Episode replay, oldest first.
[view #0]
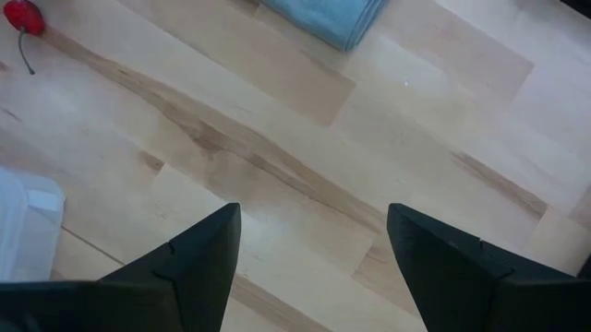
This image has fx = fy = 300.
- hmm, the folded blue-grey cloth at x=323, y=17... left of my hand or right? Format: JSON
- {"result": "right"}
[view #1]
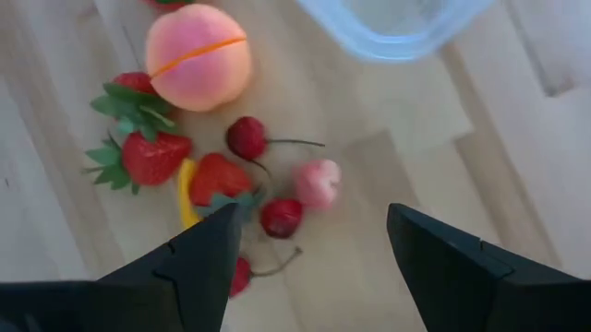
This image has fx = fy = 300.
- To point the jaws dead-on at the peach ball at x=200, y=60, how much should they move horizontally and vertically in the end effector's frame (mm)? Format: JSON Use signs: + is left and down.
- {"left_mm": 54, "down_mm": -52}
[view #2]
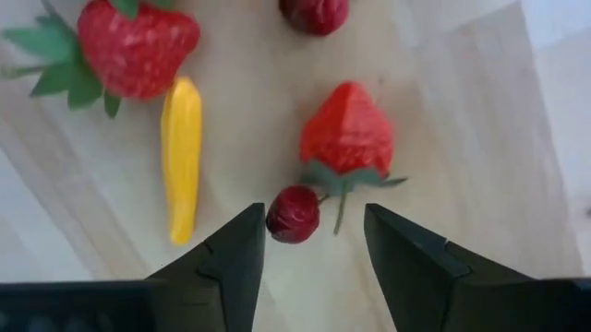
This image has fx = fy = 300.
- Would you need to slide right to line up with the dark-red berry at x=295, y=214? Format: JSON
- {"result": false}
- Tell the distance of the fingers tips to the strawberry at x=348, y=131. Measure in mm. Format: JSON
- {"result_mm": 35}
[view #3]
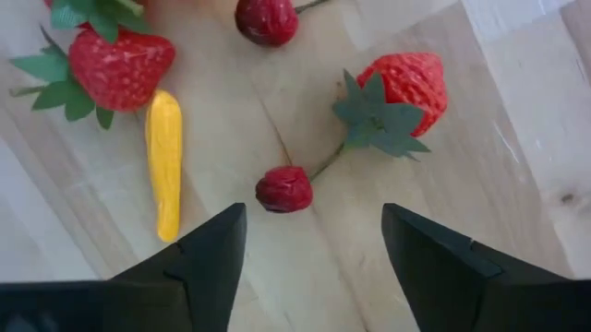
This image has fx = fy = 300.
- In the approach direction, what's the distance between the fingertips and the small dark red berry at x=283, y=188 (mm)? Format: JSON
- {"result_mm": 10}
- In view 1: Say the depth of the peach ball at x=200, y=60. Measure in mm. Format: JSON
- {"result_mm": 137}
